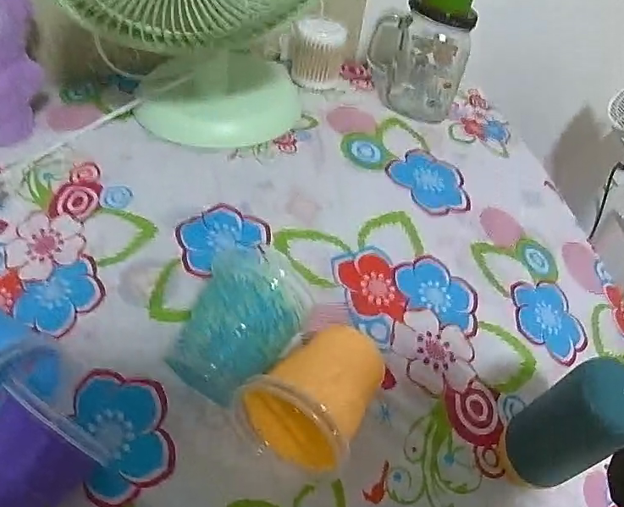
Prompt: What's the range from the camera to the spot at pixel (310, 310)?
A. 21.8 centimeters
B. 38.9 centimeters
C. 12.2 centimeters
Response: B

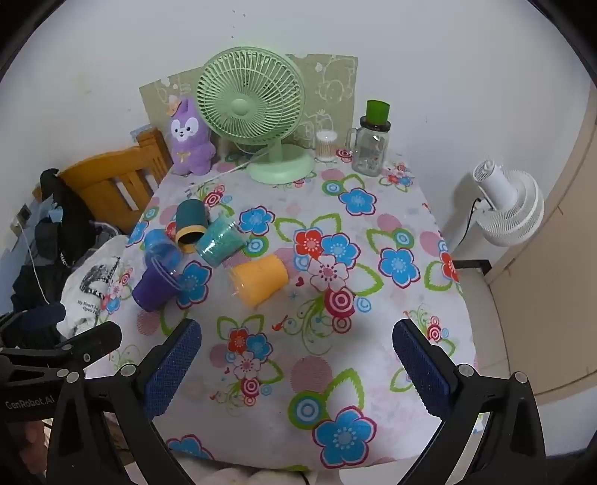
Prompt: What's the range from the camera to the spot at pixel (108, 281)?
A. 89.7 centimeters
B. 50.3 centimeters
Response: B

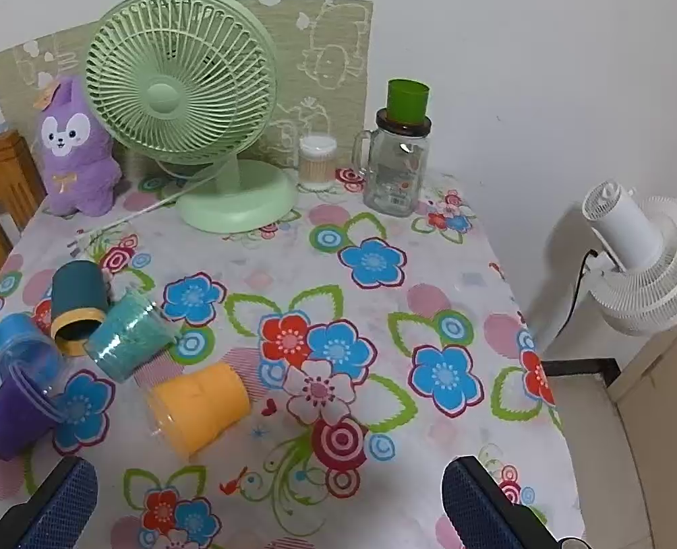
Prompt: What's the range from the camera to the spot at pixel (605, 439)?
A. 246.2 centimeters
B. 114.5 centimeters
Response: B

